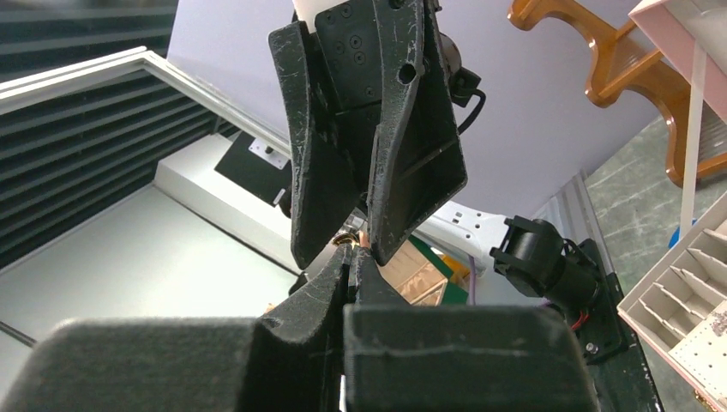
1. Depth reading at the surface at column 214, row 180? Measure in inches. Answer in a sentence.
The depth of the surface at column 214, row 180 is 152.9 inches.
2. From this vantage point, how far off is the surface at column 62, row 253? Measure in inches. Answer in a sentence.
The surface at column 62, row 253 is at a depth of 125.3 inches.
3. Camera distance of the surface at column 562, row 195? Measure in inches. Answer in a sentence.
Looking through the camera, the surface at column 562, row 195 is about 28.4 inches away.
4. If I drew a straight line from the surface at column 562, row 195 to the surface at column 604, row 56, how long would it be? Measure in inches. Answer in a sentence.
The real-world distance between the surface at column 562, row 195 and the surface at column 604, row 56 is approximately 11.8 inches.
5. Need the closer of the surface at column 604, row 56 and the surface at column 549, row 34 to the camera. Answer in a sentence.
Measured from the camera, the closer of the surface at column 604, row 56 and the surface at column 549, row 34 is the surface at column 604, row 56.
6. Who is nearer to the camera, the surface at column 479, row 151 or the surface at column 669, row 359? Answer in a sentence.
In this photo, of the surface at column 479, row 151 and the surface at column 669, row 359, the one closer to the camera is the surface at column 669, row 359.
